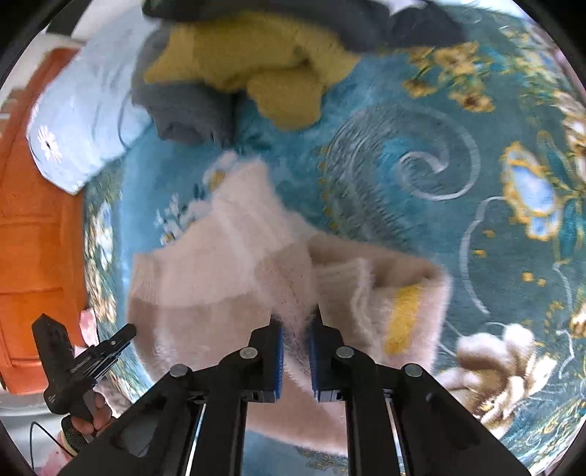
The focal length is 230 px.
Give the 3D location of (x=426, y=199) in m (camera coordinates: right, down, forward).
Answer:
(0.106, -0.038, 0.154)

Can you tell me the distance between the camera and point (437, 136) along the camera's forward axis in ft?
0.48

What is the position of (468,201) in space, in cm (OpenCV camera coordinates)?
(14.0, -3.6, 13.7)

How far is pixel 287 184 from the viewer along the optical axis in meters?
0.21

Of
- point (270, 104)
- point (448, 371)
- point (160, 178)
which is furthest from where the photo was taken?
point (160, 178)

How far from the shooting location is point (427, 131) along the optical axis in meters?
0.15

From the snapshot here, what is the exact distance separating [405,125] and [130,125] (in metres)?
0.52

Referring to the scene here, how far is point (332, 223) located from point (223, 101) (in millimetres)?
197

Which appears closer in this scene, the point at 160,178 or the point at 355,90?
the point at 355,90

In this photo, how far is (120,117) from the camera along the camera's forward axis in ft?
1.05

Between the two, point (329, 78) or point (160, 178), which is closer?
point (329, 78)

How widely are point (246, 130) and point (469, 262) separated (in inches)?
10.25

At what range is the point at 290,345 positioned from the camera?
109 millimetres

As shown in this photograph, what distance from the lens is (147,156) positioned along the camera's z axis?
347mm

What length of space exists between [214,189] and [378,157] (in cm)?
18.5

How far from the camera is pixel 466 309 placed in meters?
0.14

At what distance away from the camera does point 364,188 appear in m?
0.18

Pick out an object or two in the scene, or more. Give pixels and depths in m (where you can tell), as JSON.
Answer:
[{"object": "pink sweater", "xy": [220, 264]}, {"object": "rug", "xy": [421, 190], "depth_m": 0.155}]
